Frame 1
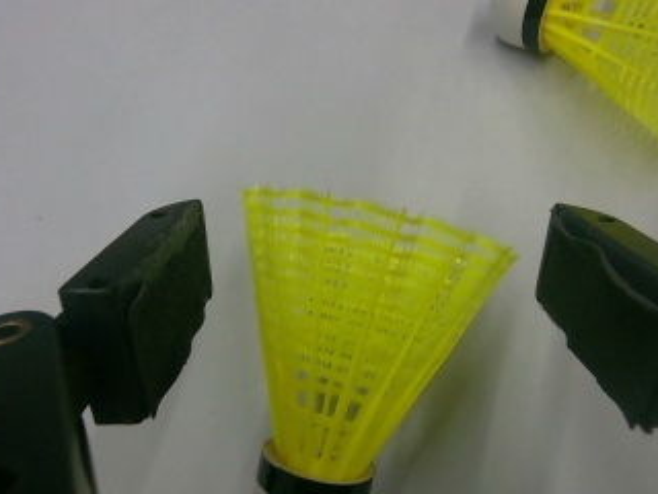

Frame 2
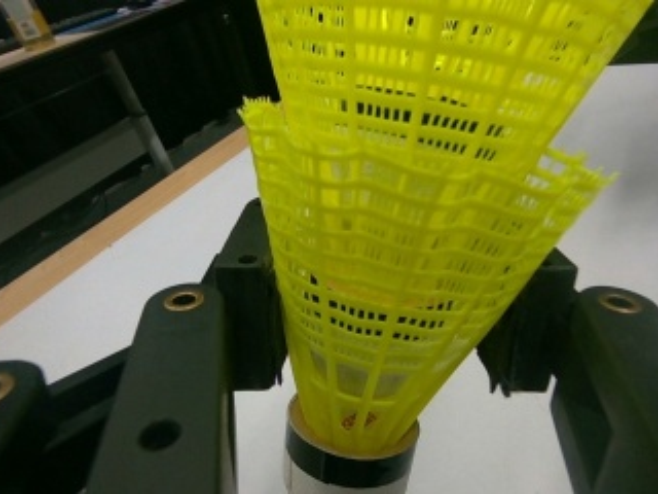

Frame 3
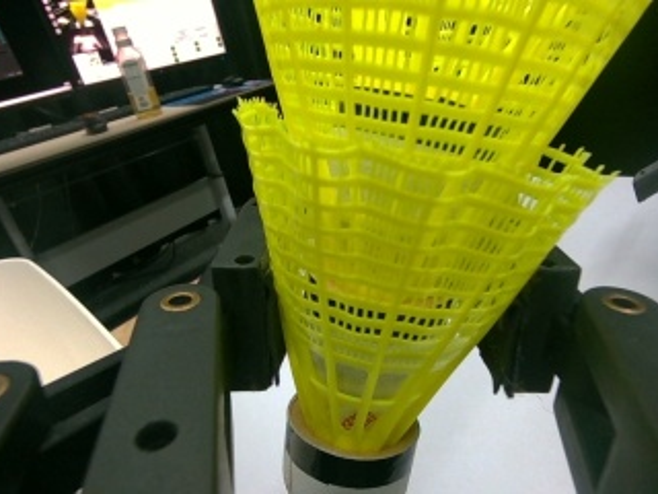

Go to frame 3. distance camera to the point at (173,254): 221 centimetres
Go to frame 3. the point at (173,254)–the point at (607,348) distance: 229 centimetres
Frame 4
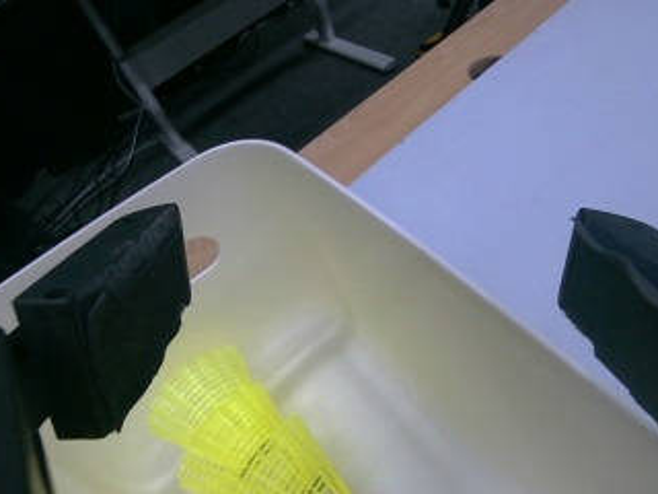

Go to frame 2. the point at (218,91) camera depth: 240 centimetres
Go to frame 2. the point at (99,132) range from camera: 170 centimetres
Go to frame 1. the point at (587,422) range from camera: 11 centimetres
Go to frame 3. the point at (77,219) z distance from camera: 161 centimetres
